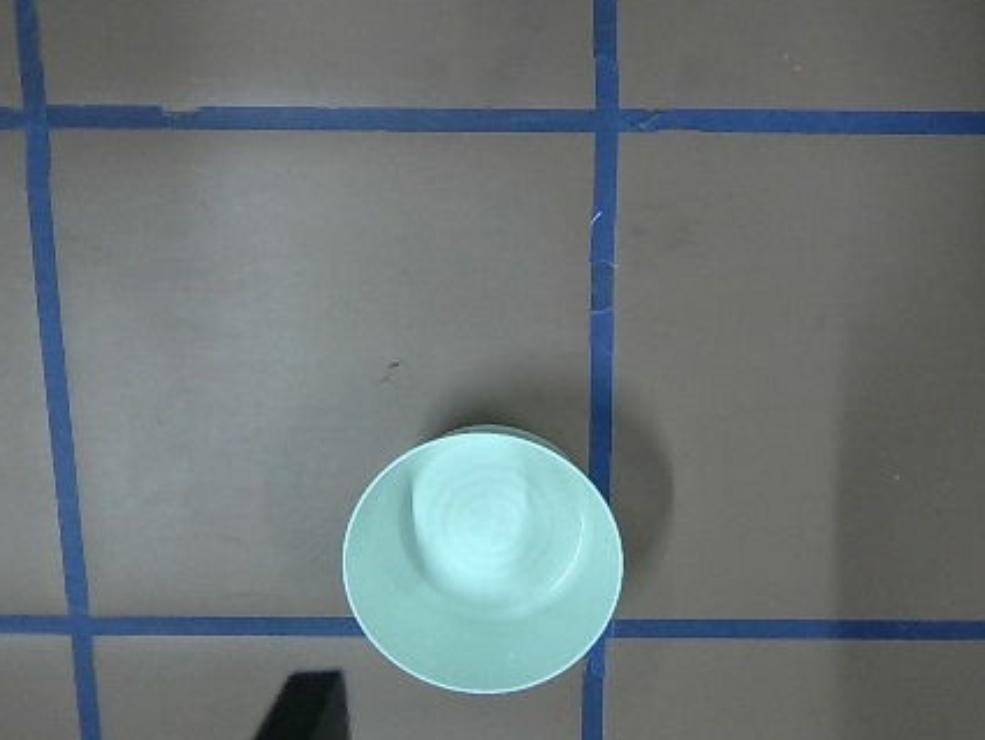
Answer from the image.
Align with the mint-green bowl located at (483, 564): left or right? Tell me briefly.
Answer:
Left, no doubt.
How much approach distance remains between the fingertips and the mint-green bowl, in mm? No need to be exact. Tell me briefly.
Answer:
About 333 millimeters.
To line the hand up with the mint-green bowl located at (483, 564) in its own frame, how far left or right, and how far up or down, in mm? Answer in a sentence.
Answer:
The gripper should go 62 millimeters to the left and 104 millimeters down.
